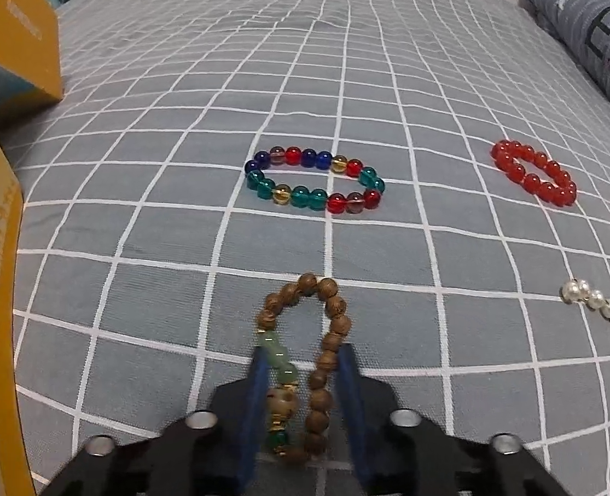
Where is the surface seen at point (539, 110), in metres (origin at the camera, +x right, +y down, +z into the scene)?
(0.290, -0.178, 0.320)

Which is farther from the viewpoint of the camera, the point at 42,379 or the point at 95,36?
the point at 95,36

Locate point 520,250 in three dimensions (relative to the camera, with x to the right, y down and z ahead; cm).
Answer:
(12.2, -0.1, 16.3)

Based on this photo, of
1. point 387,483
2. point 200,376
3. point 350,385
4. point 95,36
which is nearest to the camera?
point 387,483

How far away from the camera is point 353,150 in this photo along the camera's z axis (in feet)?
0.675

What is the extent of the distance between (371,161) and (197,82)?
18.2cm

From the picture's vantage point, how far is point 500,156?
21.6cm

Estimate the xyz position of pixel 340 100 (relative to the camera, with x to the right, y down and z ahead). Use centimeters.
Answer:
(2.8, -12.0, 25.3)

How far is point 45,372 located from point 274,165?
0.163 m

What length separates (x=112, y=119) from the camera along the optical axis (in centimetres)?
22.7

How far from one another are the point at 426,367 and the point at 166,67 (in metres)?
0.358

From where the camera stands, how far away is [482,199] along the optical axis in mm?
187

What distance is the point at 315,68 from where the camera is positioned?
0.300 meters

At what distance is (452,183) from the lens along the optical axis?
192 millimetres

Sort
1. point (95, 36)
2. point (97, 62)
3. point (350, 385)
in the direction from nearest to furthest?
point (350, 385) < point (97, 62) < point (95, 36)

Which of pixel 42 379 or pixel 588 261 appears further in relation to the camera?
pixel 588 261

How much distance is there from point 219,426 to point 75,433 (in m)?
0.082

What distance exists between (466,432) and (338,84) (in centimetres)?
27.8

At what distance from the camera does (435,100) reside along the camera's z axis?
27.5 cm

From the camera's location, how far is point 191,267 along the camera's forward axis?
0.143 meters

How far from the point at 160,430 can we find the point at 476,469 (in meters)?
0.105

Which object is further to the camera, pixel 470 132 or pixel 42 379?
pixel 470 132

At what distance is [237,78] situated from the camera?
0.276m
